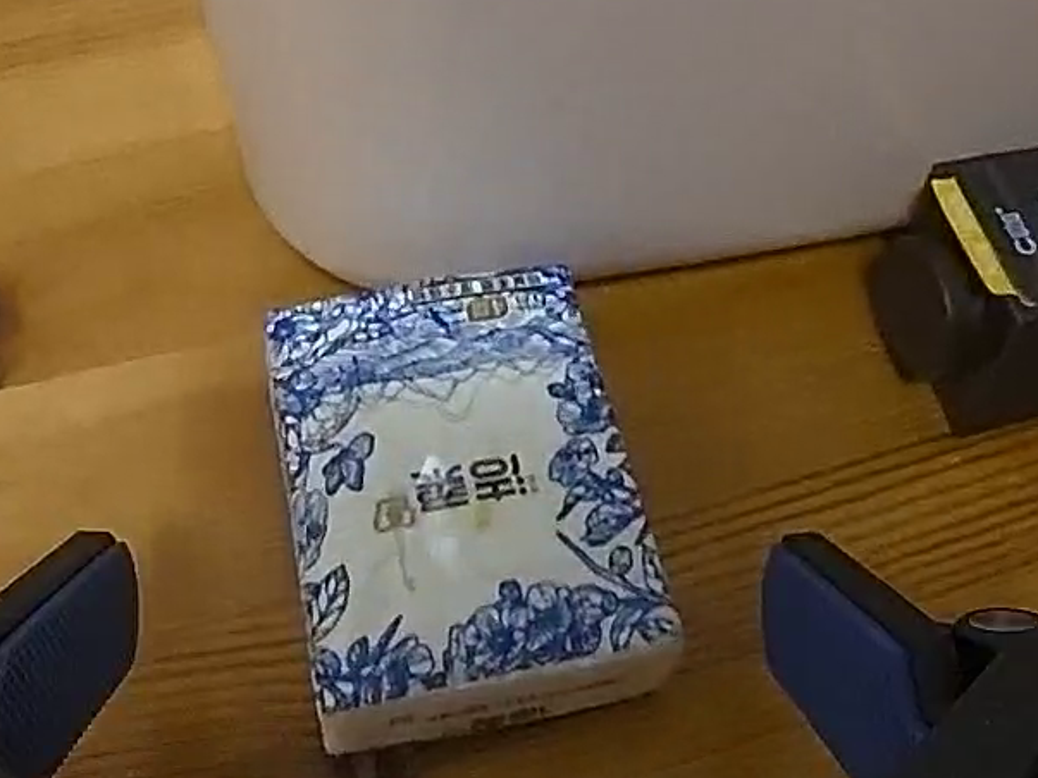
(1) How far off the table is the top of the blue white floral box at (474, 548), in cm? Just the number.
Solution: 2.3
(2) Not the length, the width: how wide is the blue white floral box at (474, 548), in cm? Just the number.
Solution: 4.6
